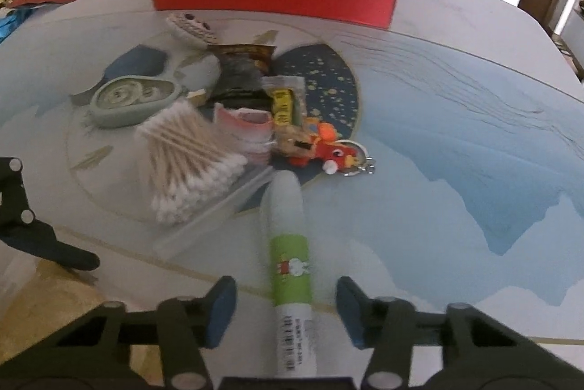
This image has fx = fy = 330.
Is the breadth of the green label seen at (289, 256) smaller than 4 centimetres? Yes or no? Yes
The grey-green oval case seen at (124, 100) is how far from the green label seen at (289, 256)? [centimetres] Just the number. 17.7
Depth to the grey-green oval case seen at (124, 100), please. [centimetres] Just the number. 22.5
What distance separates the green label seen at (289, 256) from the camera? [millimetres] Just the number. 160
